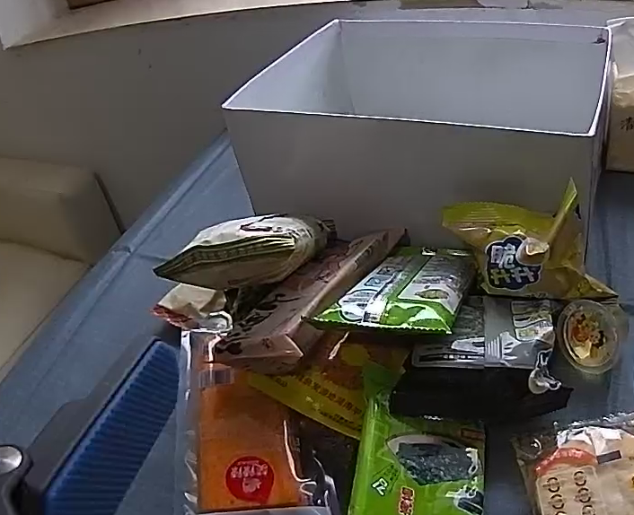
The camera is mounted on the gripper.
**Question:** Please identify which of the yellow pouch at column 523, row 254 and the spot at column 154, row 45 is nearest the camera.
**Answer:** The yellow pouch at column 523, row 254.

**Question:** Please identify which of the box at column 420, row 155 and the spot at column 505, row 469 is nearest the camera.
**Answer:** The spot at column 505, row 469.

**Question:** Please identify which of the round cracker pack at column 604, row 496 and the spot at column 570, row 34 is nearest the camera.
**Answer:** The round cracker pack at column 604, row 496.

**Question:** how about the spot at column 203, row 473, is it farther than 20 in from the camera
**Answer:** No.

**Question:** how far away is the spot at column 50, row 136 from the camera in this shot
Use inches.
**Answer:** 38.4 in.

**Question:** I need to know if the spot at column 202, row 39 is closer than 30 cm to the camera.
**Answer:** No.

